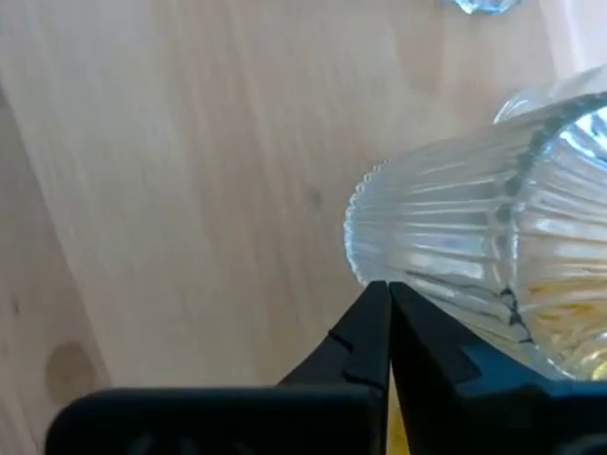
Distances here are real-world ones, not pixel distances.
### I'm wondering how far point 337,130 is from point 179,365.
95 millimeters

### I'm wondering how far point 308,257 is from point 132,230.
57 millimeters

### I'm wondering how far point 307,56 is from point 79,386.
155 millimeters

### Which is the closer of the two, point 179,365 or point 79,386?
point 179,365

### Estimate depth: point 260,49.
144 millimeters

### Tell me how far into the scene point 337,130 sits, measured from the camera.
150 millimeters

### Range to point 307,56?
147 millimeters

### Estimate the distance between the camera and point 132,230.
138 millimeters

